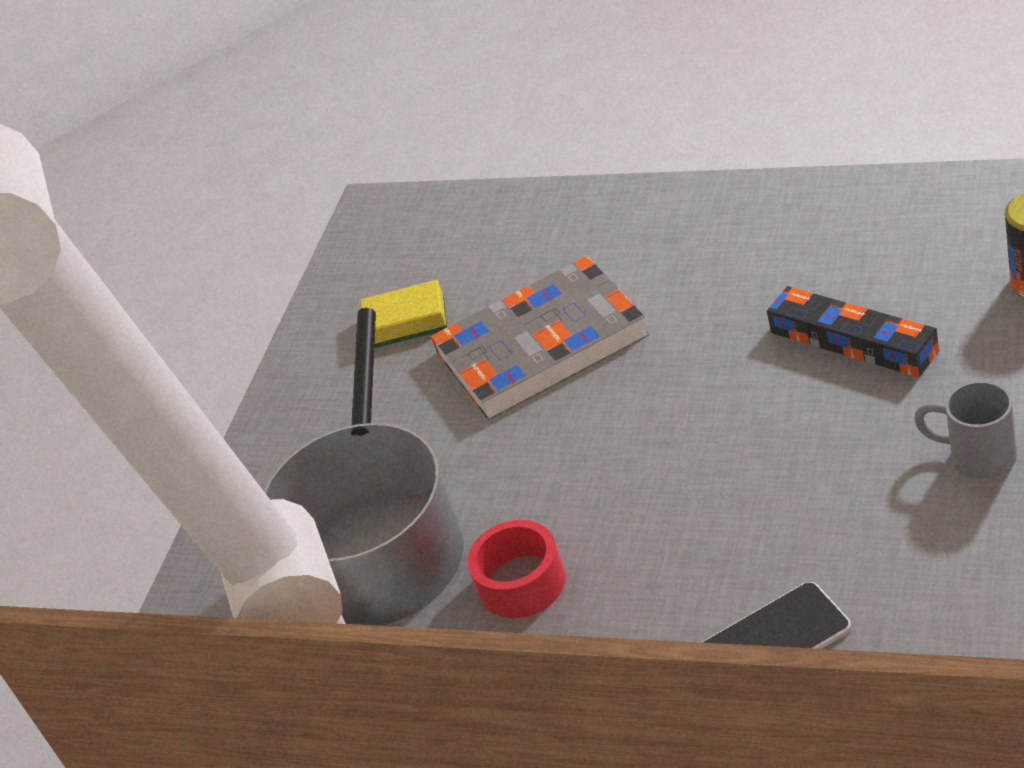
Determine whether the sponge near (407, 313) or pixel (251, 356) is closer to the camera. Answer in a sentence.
In this photo, of the sponge near (407, 313) and pixel (251, 356), the one closer to the camera is the sponge near (407, 313).
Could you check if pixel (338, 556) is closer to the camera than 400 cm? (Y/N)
Y
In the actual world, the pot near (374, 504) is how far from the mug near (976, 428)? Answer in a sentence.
The mug near (976, 428) lies at a distance from the pot near (374, 504) of about 68 cm.
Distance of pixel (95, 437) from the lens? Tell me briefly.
From the lens, pixel (95, 437) is about 362 cm away.
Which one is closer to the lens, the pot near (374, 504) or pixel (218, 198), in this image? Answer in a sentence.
Between the pot near (374, 504) and pixel (218, 198), the lens is nearest to the pot near (374, 504).
